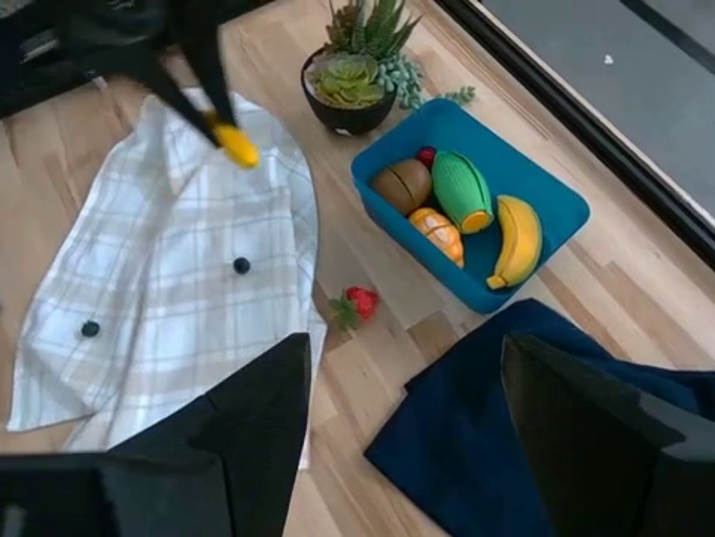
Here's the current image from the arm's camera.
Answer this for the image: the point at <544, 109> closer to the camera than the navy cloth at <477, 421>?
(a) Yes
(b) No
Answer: b
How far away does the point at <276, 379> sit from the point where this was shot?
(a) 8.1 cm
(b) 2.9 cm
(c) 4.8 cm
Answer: a
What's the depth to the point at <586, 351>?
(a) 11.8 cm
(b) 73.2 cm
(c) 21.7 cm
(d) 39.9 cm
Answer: d
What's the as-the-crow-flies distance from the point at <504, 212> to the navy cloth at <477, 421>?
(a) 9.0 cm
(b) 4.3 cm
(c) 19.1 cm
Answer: c
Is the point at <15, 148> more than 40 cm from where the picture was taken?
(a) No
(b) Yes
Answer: b
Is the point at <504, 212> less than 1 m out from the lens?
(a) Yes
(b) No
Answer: a
